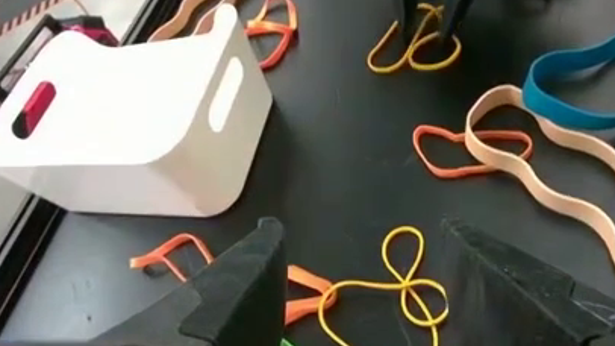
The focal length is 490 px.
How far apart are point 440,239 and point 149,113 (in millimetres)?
283

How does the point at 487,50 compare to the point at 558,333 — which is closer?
the point at 558,333

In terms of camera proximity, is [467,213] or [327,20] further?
[327,20]

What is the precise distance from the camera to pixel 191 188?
319 millimetres

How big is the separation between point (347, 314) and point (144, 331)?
8.89 inches

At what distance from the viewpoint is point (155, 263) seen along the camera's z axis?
1.144 ft

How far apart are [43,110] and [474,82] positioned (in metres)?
0.34

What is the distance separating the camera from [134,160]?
290 millimetres

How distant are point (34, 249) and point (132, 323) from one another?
39.4 centimetres

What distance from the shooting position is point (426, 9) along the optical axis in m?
0.39

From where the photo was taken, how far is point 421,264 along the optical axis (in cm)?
27.4

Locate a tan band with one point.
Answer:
[590, 179]

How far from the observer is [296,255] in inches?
12.20

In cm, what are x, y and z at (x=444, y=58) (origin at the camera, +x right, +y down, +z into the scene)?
(10.0, -8.4, 35.3)

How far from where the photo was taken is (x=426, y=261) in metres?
0.28

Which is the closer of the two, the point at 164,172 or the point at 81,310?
the point at 164,172

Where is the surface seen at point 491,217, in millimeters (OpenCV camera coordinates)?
(104, 25, 274)

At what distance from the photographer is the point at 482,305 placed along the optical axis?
82 millimetres
